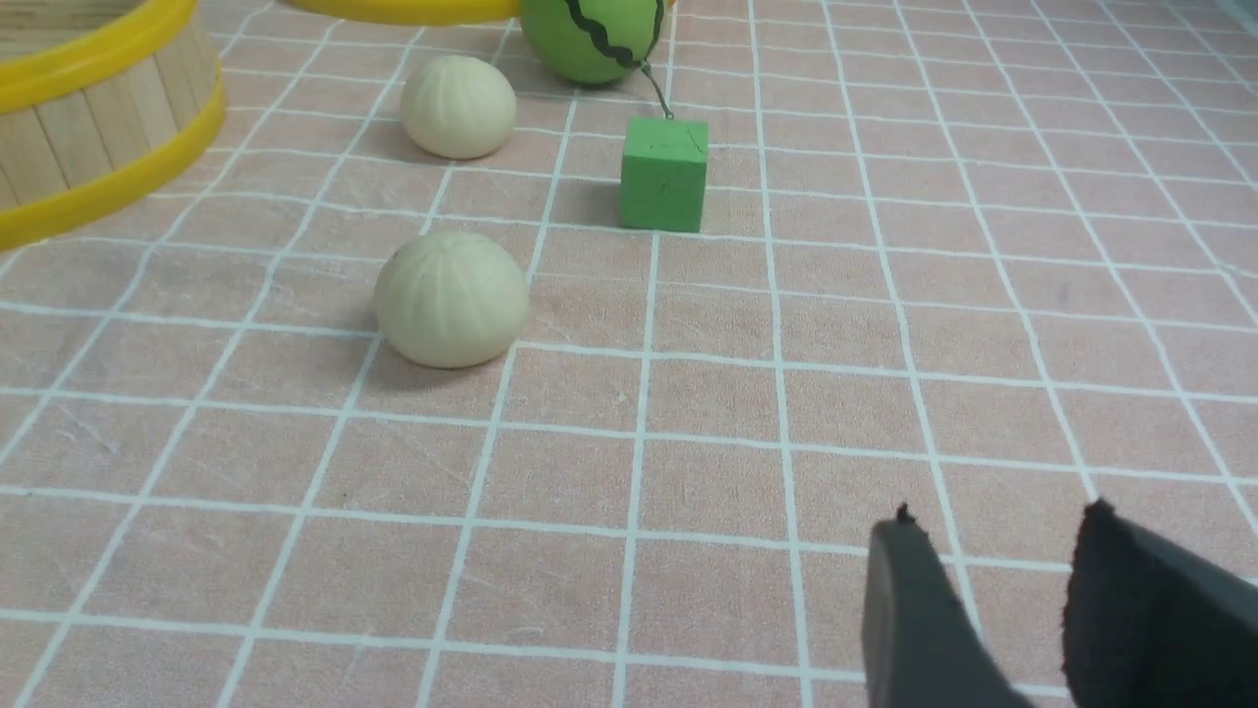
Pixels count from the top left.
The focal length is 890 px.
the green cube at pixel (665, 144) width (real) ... 3.6 cm
